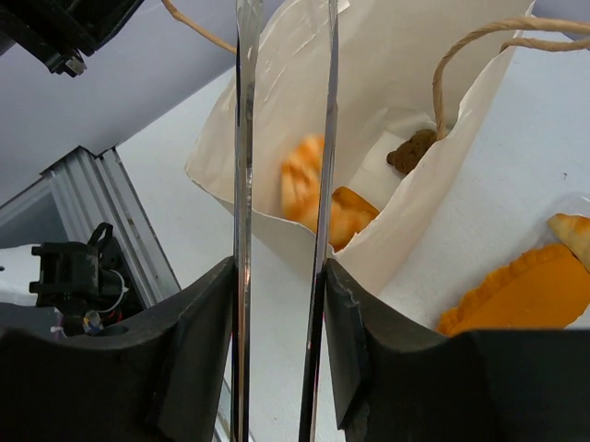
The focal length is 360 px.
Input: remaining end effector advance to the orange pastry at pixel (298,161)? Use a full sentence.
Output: In the pointing direction, the distance still to close between the jaws and the orange pastry at pixel (298,161) is 0.208 m.
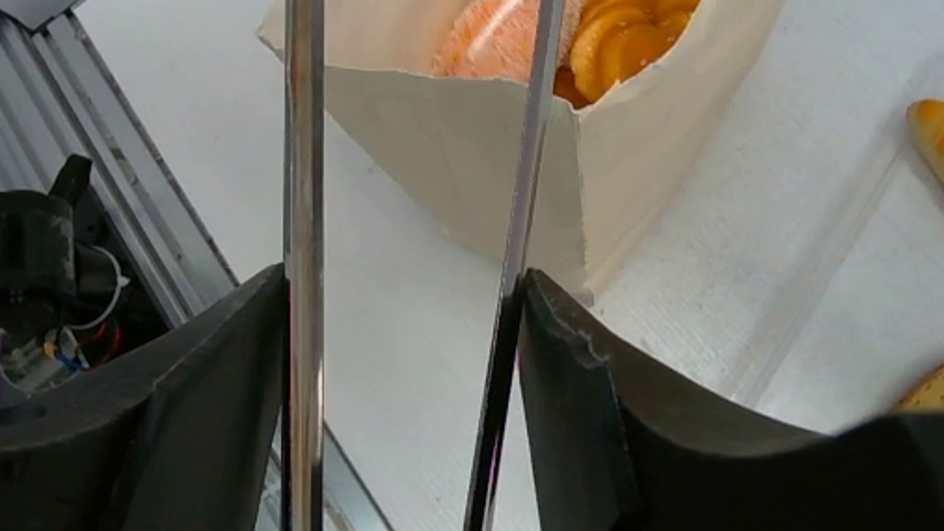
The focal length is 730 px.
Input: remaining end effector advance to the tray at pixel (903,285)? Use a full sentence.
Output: In the pointing direction, the distance still to close between the jaws and the tray at pixel (903,285) is 0.171 m.
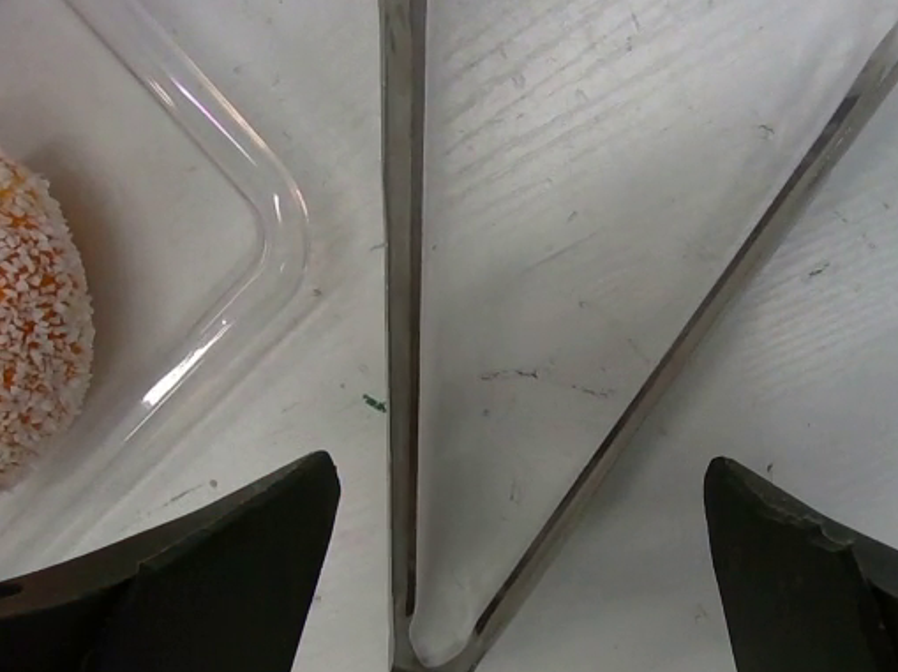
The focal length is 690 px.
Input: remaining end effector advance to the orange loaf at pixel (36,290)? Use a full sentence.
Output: In the pointing direction, the distance still to close between the jaws and the orange loaf at pixel (36,290) is 0.041 m.
